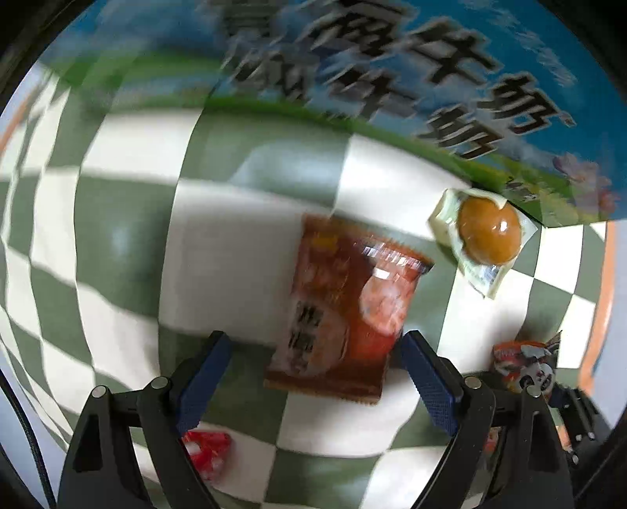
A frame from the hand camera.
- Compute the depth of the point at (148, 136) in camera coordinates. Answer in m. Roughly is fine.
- Approx. 0.09m.
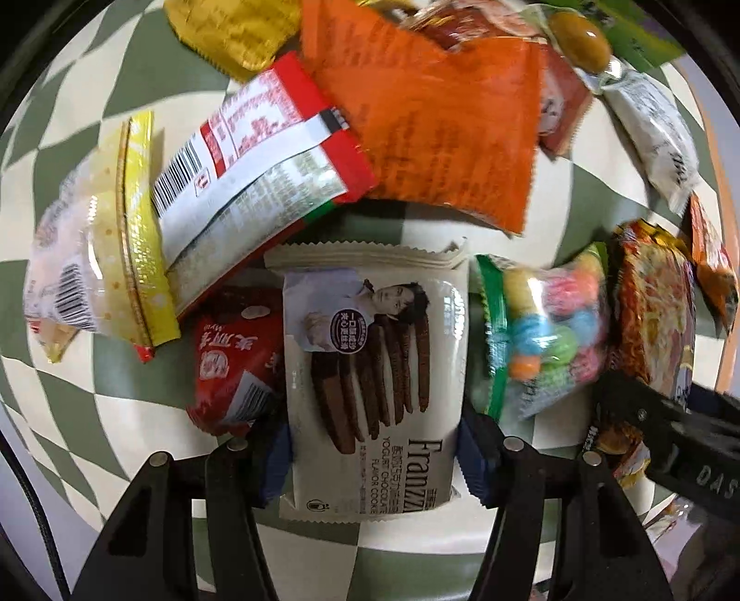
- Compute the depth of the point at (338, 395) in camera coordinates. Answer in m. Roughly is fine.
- Approx. 0.09m.
